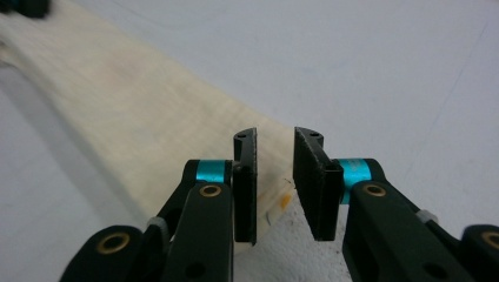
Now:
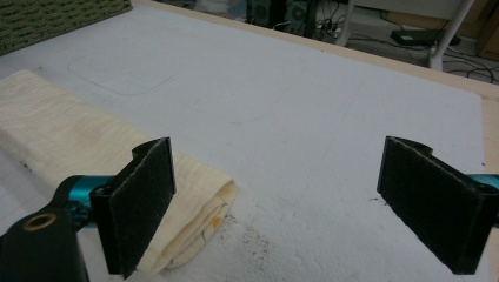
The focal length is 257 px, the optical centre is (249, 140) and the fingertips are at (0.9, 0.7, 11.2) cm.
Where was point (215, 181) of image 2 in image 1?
[289, 147]
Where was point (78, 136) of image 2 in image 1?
[111, 72]
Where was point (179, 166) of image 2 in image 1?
[238, 120]
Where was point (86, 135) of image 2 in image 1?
[120, 71]
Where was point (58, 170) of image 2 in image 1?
[85, 111]
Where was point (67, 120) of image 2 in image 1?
[99, 52]
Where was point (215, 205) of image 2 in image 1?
[287, 178]
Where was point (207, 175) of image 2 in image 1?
[278, 137]
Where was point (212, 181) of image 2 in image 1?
[285, 146]
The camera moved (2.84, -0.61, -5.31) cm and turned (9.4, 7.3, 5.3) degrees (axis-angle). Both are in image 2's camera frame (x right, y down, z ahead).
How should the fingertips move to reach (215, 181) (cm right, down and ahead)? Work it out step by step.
In image 1: (289, 147)
Lens distortion: small
Corrected for the turn = (289, 147) rotated by (-9.4, -7.3, -5.3) degrees = (259, 187)
Disparity in x = 259 − 215 = 44 px
Pixels from centre = 259 − 249 = 10 px
Depth = (focal length × move right − pixels from centre × move ahead) ÷ disparity = (257 × 2.84 − 10 × (-5.31)) ÷ 44 = (729.88 − (-53.1)) ÷ 44 = 782.98 ÷ 44 = 17.8 cm
Right of the camera = (x − centre x) × depth ÷ focal length = (215 − 249) × 17.8 ÷ 257 = -2.4 cm
Down from the camera = (y − centre y) × depth ÷ focal length = (181 − 140) × 17.8 ÷ 257 = 2.8 cm
Offset = (right, down, depth) − fingertips = (-2.4, 2.8, 17.8) − (0.9, 0.7, 11.2) = (-3.3, 2.1, 6.6) cm
Between the fingers? no
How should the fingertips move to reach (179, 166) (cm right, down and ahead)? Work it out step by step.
In image 1: (238, 120)
Lens distortion: small
Corrected for the turn = (238, 120) rotated by (-9.4, -7.3, -5.3) degrees = (205, 165)
Disparity in x = 205 − 179 = 26 px
Pixels from centre = 205 − 249 = -44 px
Depth = (focal length × move right − pixels from centre × move ahead) ÷ disparity = (257 × 2.84 − (-44) × (-5.31)) ÷ 26 = (729.88 − 233.64) ÷ 26 = 496.24 ÷ 26 = 19.1 cm
Right of the camera = (x − centre x) × depth ÷ focal length = (179 − 249) × 19.1 ÷ 257 = -5.2 cm
Down from the camera = (y − centre y) × depth ÷ focal length = (166 − 140) × 19.1 ÷ 257 = 1.9 cm
Offset = (right, down, depth) − fingertips = (-5.2, 1.9, 19.1) − (0.9, 0.7, 11.2) = (-6.1, 1.2, 7.9) cm
Between the fingers? no
